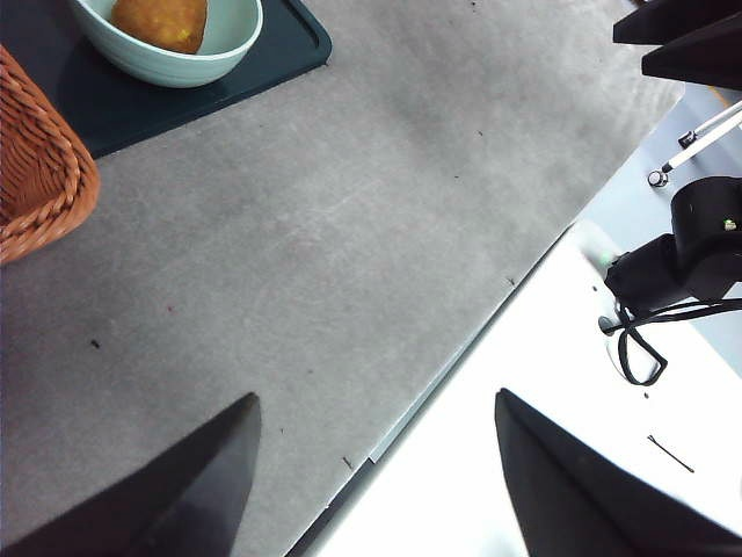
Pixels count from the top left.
Would a small rightward step of the gripper, as seen by the wrist camera, shrink its side-to-side gap to the small oval orange-brown fruit seen at (168, 23)?

no

If this photo were mirrored left to right, would the small oval orange-brown fruit seen at (168, 23) end up on the right half?

yes

